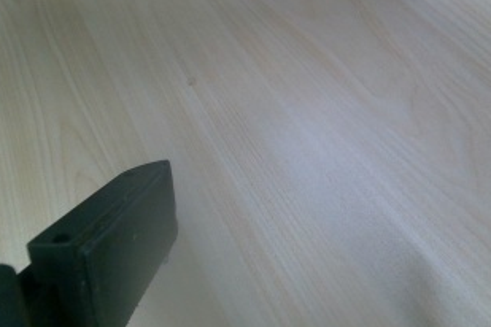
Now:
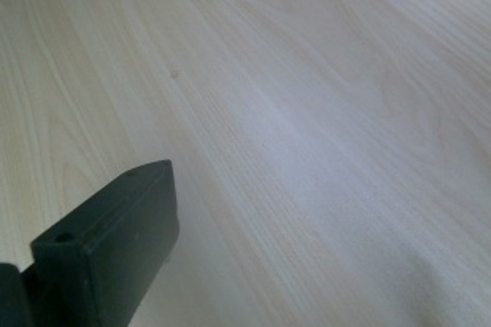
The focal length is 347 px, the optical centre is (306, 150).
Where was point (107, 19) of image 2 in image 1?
[121, 20]
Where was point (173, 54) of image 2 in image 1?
[191, 60]
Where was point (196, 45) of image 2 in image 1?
[214, 50]
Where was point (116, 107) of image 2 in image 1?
[131, 114]
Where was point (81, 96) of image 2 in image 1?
[94, 100]
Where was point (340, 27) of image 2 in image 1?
[366, 37]
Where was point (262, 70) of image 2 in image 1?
[285, 80]
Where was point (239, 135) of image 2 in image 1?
[260, 149]
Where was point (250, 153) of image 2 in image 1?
[272, 168]
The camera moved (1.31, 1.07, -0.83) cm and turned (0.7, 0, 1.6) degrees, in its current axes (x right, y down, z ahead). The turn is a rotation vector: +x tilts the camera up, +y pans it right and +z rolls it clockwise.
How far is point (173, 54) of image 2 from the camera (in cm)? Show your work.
Same point in image 1: (191, 60)
Lens distortion: small
With the camera's turn undone = (191, 60) rotated by (-0.7, 0, -1.6) degrees = (189, 68)
Parallax in x = 189 - 173 = 16 px
Pixels from centre = 189 - 306 = -117 px
Depth = (focal length * move right - pixels from centre * move ahead) / parallax = (347 * 1.31 - (-117) * (-0.83)) / 16 = (454.57 - 97.11) / 16 = 357.46 / 16 = 22.3 cm
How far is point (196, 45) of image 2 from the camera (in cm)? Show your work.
Same point in image 1: (214, 50)
Lens distortion: small
With the camera's turn undone = (214, 50) rotated by (-0.7, 0, -1.6) degrees = (212, 57)
Parallax in x = 212 - 196 = 16 px
Pixels from centre = 212 - 306 = -94 px
Depth = (focal length * move right - pixels from centre * move ahead) / parallax = (347 * 1.31 - (-94) * (-0.83)) / 16 = (454.57 - 78.02) / 16 = 376.55 / 16 = 23.5 cm
